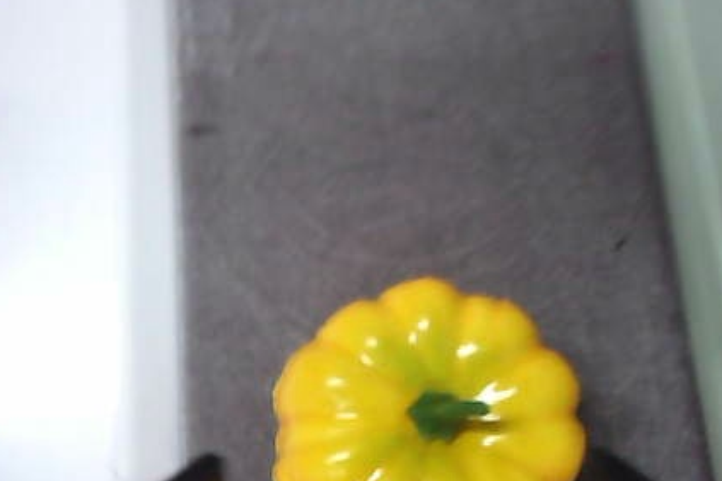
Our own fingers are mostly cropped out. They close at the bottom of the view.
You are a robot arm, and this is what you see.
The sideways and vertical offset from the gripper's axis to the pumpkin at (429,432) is 0.5 centimetres right and 2.5 centimetres down.
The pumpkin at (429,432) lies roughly 5.9 centimetres from the fingertips.
